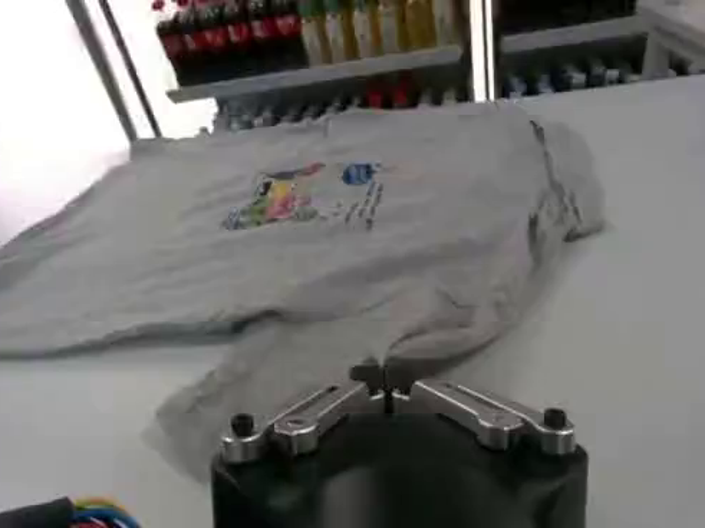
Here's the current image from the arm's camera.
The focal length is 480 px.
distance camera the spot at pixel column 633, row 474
0.189 m

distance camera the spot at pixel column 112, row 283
0.406 m

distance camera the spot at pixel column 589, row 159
0.421 m

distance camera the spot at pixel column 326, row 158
0.551 m

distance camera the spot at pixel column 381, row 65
1.310 m

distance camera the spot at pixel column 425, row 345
0.266 m

